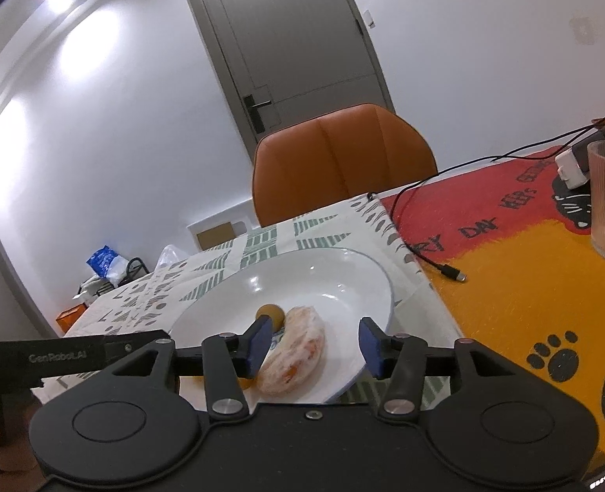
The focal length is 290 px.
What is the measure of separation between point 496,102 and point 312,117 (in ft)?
3.434

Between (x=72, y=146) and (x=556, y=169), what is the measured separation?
2376 mm

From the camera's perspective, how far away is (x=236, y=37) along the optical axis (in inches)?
51.55

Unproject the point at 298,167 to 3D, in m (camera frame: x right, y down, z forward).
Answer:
(-0.011, -0.196, 0.715)

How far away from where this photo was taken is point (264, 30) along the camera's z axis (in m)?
1.301

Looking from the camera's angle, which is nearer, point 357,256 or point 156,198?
point 357,256

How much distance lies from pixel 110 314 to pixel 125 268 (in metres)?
1.520

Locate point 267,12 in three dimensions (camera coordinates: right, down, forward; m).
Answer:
(-0.211, -1.316, 1.253)

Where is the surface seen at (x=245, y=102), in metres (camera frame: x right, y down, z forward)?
(-0.325, -0.797, 1.472)

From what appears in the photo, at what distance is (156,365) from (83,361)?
0.085m

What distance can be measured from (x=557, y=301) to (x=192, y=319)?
32.8cm

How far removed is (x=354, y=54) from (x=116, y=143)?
5.036 feet

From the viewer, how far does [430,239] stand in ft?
1.019

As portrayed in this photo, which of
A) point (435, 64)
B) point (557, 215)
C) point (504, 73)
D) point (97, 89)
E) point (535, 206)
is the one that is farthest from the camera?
point (97, 89)

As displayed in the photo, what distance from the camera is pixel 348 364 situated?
0.184 metres

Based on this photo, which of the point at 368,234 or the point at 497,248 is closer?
the point at 497,248

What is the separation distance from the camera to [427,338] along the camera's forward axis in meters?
0.180

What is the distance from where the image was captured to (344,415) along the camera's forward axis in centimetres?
5.4

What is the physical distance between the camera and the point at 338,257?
0.880 ft

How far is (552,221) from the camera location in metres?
0.240

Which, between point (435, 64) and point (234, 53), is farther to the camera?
point (234, 53)

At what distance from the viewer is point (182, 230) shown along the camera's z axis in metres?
1.760

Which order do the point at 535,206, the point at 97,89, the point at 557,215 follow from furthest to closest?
the point at 97,89
the point at 535,206
the point at 557,215
